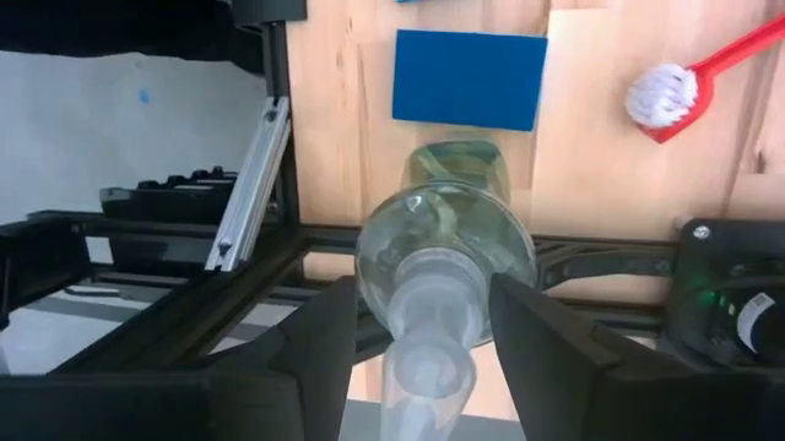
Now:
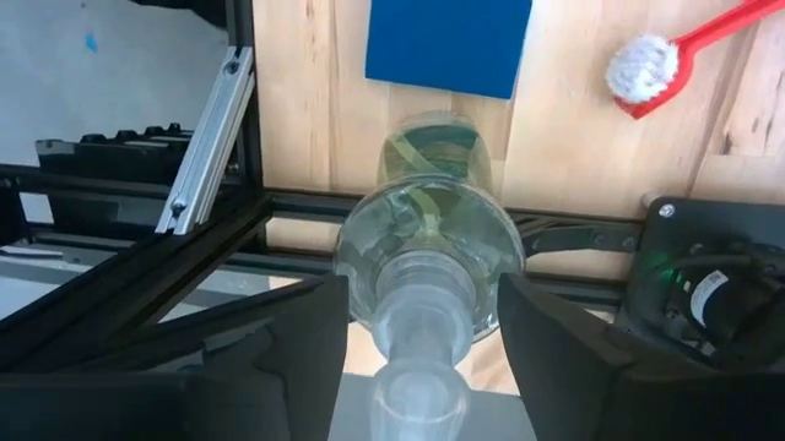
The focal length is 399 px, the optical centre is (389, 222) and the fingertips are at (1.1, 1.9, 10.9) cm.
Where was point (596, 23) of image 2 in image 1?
[613, 57]
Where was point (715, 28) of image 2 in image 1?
[732, 53]
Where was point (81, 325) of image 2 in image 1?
[144, 356]
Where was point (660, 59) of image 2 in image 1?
[679, 85]
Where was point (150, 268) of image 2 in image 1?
[200, 303]
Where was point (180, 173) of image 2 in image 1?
[226, 214]
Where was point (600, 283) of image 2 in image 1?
[637, 308]
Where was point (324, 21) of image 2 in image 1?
[352, 69]
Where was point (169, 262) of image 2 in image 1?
[218, 297]
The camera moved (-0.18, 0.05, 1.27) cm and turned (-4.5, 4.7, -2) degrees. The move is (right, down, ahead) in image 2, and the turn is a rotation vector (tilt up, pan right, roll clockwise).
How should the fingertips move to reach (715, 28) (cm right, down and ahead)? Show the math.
Same point in image 1: (732, 53)
Lens distortion: small
With the camera's turn undone = (732, 53) rotated by (4.5, -4.7, 2) degrees = (695, 39)
Disparity in x = 695 − 715 = -20 px
Pixels from centre = 695 − 389 = 306 px
Depth = (focal length × move right − pixels from centre × move ahead) ÷ disparity = (399 × (-0.18) − 306 × 1.27) ÷ (-20) = (-71.82 − 388.62) ÷ (-20) = -460.44 ÷ (-20) = 23.0 cm
Right of the camera ≈ 19.0 cm
Down from the camera ≈ -11.4 cm
Offset = (right, down, depth) − fingertips = (19.0, -11.4, 23.0) − (1.1, 1.9, 10.9) = (17.9, -13.3, 12.1) cm
Between the fingers? no
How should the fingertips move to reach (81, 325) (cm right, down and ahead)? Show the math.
Same point in image 1: (144, 356)
Lens distortion: small
With the camera's turn undone = (144, 356) rotated by (4.5, -4.7, 2) degrees = (99, 319)
Disparity in x = 99 − 81 = 18 px
Pixels from centre = 99 − 389 = -290 px
Depth = (focal length × move right − pixels from centre × move ahead) ÷ disparity = (399 × (-0.18) − (-290) × 1.27) ÷ 18 = (-71.82 − (-368.3)) ÷ 18 = 296.48 ÷ 18 = 16.5 cm
Right of the camera ≈ -12.9 cm
Down from the camera ≈ 4.3 cm
Offset = (right, down, depth) − fingertips = (-12.9, 4.3, 16.5) − (1.1, 1.9, 10.9) = (-14.0, 2.4, 5.6) cm
Between the fingers? no
